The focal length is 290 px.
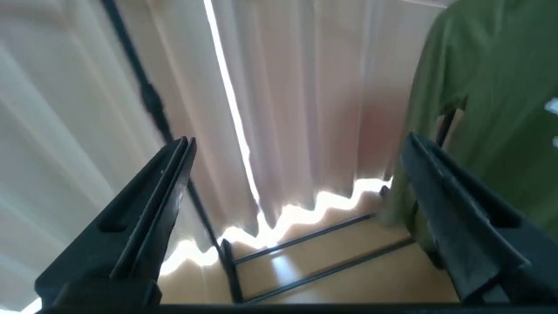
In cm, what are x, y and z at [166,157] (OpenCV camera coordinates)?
(-5.3, 0.0, 13.9)

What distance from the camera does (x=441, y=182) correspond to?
0.413 feet

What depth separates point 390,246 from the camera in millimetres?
1099

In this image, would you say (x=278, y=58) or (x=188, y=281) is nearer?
(x=278, y=58)

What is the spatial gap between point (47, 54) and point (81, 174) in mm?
334

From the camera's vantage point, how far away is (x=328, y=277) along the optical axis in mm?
1043

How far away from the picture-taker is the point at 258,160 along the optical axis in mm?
921

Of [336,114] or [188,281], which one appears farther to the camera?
[188,281]

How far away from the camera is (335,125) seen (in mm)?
954

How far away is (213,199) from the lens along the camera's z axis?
3.461 ft

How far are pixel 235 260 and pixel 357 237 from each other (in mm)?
498

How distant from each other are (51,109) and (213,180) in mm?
509

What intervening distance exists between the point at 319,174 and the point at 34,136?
859 millimetres

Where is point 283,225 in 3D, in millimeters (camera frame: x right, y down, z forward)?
(34, 290, 1216)

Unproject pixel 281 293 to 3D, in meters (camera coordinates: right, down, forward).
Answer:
(0.019, 0.493, 1.028)

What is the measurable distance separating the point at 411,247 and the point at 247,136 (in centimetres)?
77.2

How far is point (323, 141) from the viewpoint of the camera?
3.228 ft

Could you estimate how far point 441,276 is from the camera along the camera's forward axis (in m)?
1.01

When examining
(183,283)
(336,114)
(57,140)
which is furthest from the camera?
(183,283)

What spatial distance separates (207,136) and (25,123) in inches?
16.56

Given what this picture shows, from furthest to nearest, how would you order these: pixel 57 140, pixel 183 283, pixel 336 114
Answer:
pixel 183 283 → pixel 336 114 → pixel 57 140

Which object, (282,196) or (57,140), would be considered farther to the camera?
(282,196)

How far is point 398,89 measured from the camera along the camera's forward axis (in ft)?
3.10
